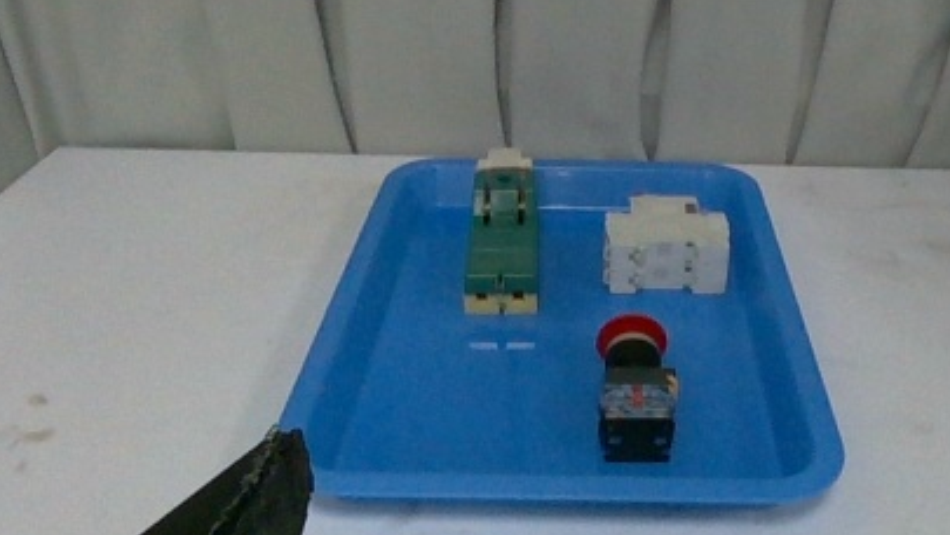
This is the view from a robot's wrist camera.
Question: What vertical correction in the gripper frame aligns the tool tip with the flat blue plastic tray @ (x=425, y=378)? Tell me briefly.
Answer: The gripper should go 0.248 m down.

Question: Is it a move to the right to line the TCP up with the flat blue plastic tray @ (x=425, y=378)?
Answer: No

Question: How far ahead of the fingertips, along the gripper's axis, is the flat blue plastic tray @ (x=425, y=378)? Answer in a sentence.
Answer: Projected onto the approach axis, the distance from the fingertips to the flat blue plastic tray @ (x=425, y=378) comes to 0.330 m.

